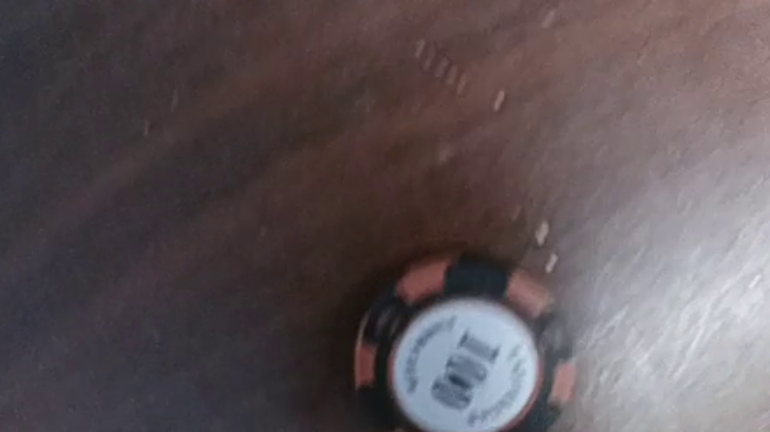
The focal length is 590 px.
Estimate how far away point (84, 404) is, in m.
0.12
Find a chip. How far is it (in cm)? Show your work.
Position in the image: (464, 369)
Opposite edges: (356, 361), (573, 361)
Size in pixels = 573 - 356 = 217 px
True size: about 3.9 cm
Depth = focal length * true size / size in pixels = 590 * 3.9 / 217 = 10.6 cm
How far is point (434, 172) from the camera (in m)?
0.10
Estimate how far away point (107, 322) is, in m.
0.11
